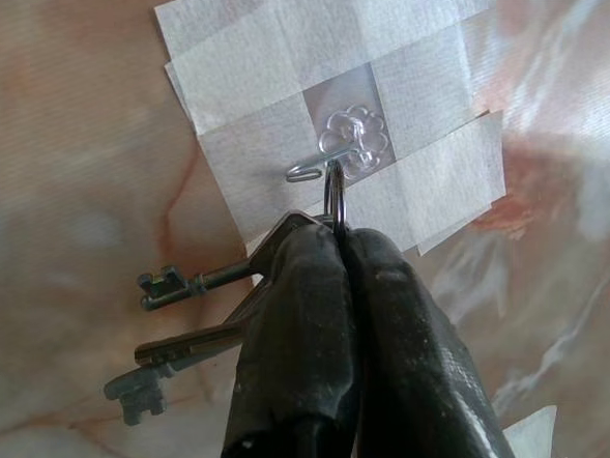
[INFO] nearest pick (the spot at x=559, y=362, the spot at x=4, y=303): spot at x=4, y=303
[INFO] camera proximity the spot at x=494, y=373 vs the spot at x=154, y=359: spot at x=154, y=359
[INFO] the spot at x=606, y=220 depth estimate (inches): 7.5
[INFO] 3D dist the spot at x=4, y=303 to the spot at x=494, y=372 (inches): 8.0
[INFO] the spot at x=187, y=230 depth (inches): 5.0
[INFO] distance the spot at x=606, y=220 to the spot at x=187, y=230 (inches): 7.3
